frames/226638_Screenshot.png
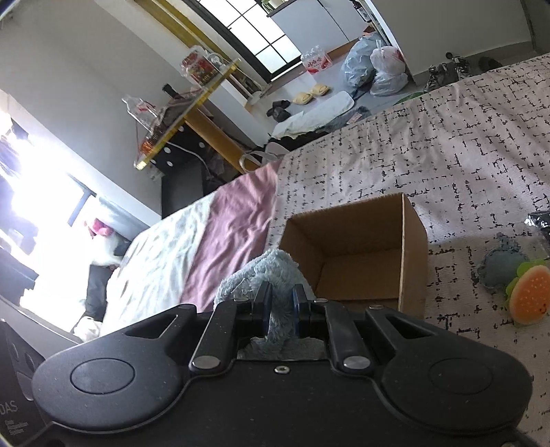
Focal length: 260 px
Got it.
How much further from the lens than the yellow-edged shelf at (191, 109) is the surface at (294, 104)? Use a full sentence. The surface at (294, 104) is more remote from the camera than the yellow-edged shelf at (191, 109) by 134.1 cm.
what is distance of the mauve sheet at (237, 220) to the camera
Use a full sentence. The mauve sheet at (237, 220) has a depth from the camera of 60.2 cm.
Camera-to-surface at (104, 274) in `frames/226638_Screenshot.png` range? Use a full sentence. The camera depth at the surface at (104, 274) in `frames/226638_Screenshot.png` is 201.4 cm.
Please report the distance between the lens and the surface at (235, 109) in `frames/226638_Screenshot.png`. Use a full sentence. From the lens, the surface at (235, 109) in `frames/226638_Screenshot.png` is about 162.7 cm away.
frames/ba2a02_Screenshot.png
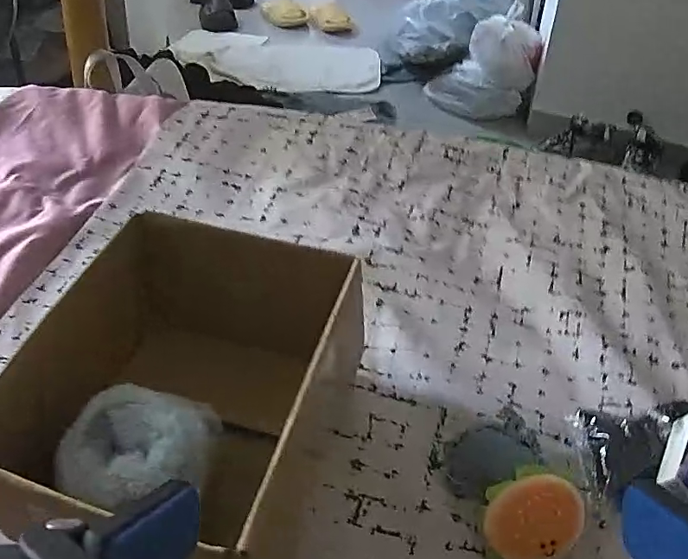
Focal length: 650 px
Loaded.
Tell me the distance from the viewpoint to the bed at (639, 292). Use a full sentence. Looking through the camera, the bed at (639, 292) is about 48.5 cm away.
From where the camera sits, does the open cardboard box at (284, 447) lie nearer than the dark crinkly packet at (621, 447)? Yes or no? Yes
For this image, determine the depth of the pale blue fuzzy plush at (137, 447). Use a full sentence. The pale blue fuzzy plush at (137, 447) lies at roughly 29.1 cm from the camera.
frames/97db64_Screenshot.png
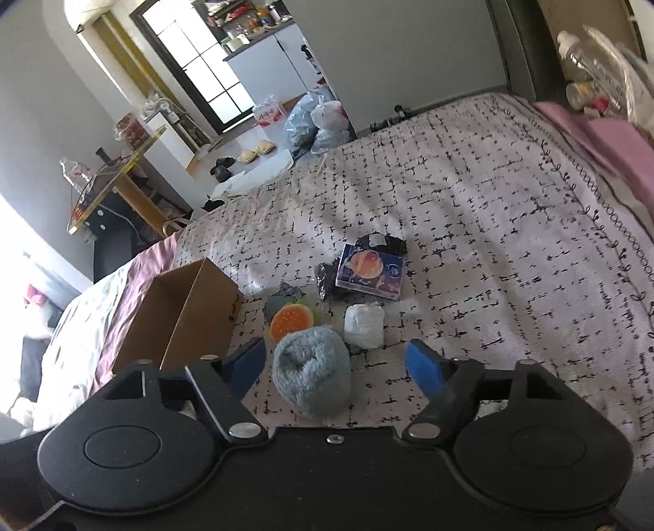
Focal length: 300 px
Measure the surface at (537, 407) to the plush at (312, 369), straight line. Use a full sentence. A straight line from the surface at (537, 407) to the plush at (312, 369) would be 22.2 cm long.
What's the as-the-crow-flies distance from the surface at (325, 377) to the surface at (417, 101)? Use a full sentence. Between the surface at (325, 377) and the surface at (417, 101), the distance is 151.2 cm.
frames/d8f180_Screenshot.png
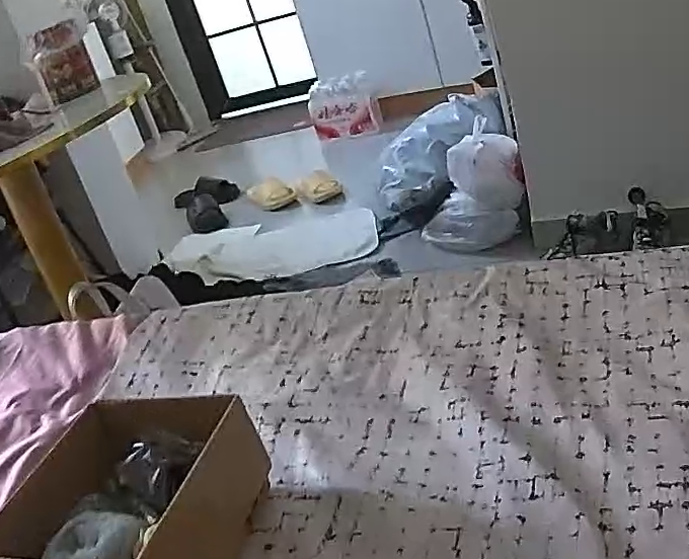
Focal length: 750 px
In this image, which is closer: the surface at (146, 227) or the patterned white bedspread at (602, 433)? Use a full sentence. Comparing the surface at (146, 227) and the patterned white bedspread at (602, 433), the smaller distance from the camera belongs to the patterned white bedspread at (602, 433).
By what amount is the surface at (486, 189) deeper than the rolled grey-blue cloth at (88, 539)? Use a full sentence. In this image, the surface at (486, 189) is behind the rolled grey-blue cloth at (88, 539) by roughly 126.3 cm.
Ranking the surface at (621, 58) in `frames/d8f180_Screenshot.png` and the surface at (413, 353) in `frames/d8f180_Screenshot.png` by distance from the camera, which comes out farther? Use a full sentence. Comparing how far the surface at (621, 58) in `frames/d8f180_Screenshot.png` and the surface at (413, 353) in `frames/d8f180_Screenshot.png` are from the camera, the farther is the surface at (621, 58) in `frames/d8f180_Screenshot.png`.
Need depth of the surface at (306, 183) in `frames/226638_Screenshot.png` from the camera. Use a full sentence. The z-distance from the camera to the surface at (306, 183) in `frames/226638_Screenshot.png` is 50.7 cm.
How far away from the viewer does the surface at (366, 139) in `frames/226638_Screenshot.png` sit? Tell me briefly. The depth of the surface at (366, 139) in `frames/226638_Screenshot.png` is 45.2 cm.
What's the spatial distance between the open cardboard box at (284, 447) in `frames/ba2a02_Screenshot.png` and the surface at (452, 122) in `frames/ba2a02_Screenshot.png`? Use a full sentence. The distance separating the open cardboard box at (284, 447) in `frames/ba2a02_Screenshot.png` and the surface at (452, 122) in `frames/ba2a02_Screenshot.png` is roughly 140.6 cm.
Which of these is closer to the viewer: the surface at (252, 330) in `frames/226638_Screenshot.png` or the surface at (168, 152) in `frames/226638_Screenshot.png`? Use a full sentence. Between the surface at (168, 152) in `frames/226638_Screenshot.png` and the surface at (252, 330) in `frames/226638_Screenshot.png`, the nearer to the camera turns out to be the surface at (252, 330) in `frames/226638_Screenshot.png`.
